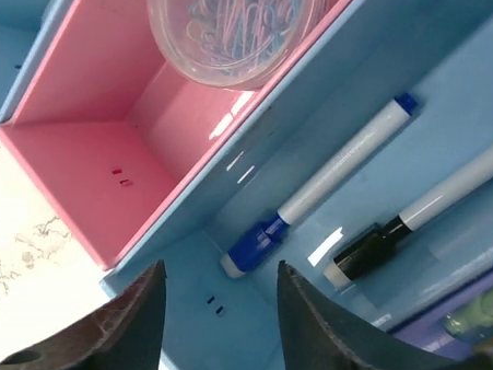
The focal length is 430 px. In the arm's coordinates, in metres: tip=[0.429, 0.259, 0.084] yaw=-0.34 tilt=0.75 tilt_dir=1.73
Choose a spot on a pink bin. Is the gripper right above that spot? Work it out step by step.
Pink bin: at (87, 139)
Going straight down, the gripper lands at: (272, 236)
Error right in the picture ~ -0.082 m
Error up in the picture ~ 0.045 m
Picture right, in the arm's axes = (cos(yaw), sin(yaw)) = (cos(-0.34), sin(-0.34)) = (0.943, -0.333)
Picture up, in the arm's axes = (-sin(yaw), cos(yaw)) = (0.333, 0.943)
Move = error right * picture right + error up * picture up = -0.082 * (0.943, -0.333) + 0.045 * (0.333, 0.943) = (-0.062, 0.070) m
Goal = tip + move = (0.429, 0.259) + (-0.062, 0.070) = (0.367, 0.329) m
Distance to move = sqrt((-0.062)**2 + 0.070**2) = 0.094 m
Lined up (within 0.02 m)? 0.094 >= 0.02, so no
